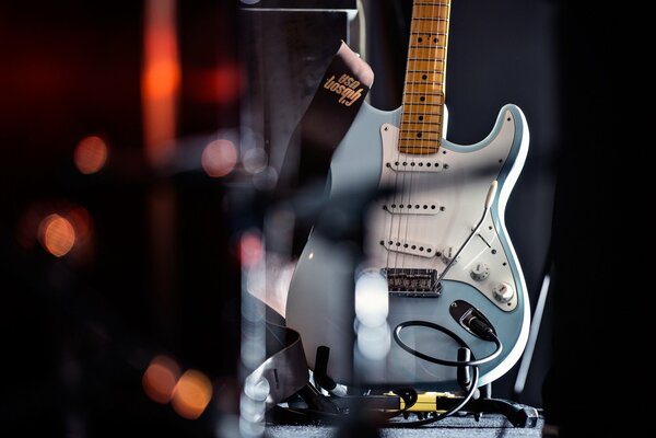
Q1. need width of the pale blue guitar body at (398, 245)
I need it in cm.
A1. 28.1 centimetres

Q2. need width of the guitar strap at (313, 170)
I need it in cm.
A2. 4.7 centimetres

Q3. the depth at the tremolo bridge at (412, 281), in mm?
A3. 1617 millimetres

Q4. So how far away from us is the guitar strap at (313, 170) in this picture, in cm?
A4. 166.3 centimetres

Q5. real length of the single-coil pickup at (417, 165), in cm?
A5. 8.0 centimetres

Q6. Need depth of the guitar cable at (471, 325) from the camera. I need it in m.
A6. 1.596 metres

